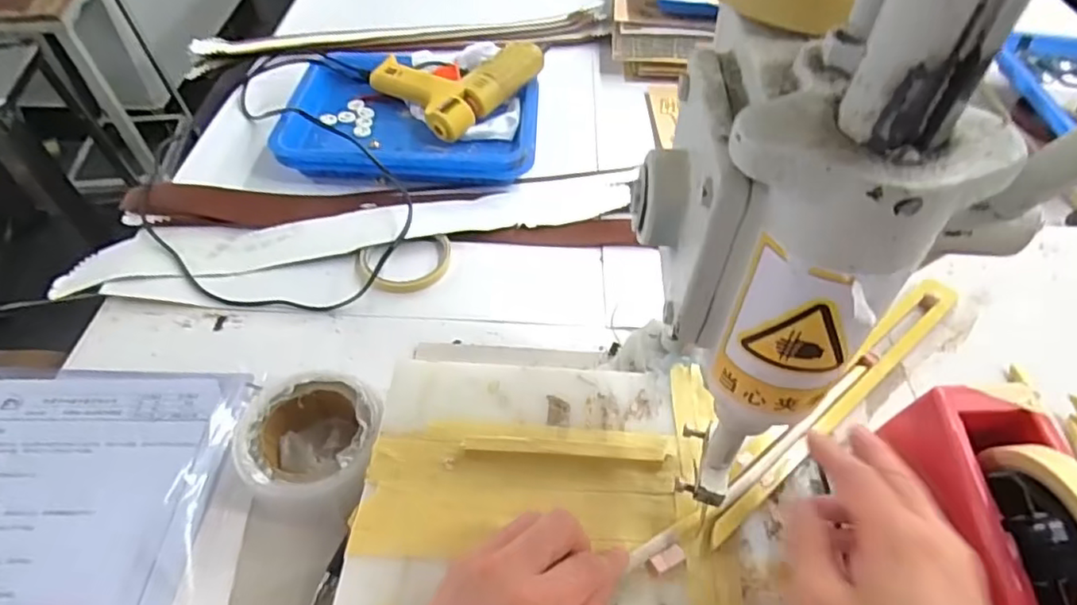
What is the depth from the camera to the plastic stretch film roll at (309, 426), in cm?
45.6
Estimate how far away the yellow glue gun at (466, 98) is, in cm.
75.4
